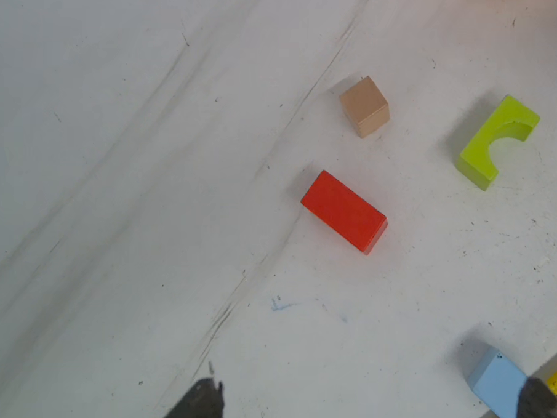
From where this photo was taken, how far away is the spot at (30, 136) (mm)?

420 millimeters.

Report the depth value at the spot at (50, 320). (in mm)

379 millimeters.

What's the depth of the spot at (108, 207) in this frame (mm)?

384 millimeters.

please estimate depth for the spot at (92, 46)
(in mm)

422 millimeters.

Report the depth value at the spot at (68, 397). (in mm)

363 millimeters.

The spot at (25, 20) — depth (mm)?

449 millimeters.

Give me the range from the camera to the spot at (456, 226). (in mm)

299 millimeters.

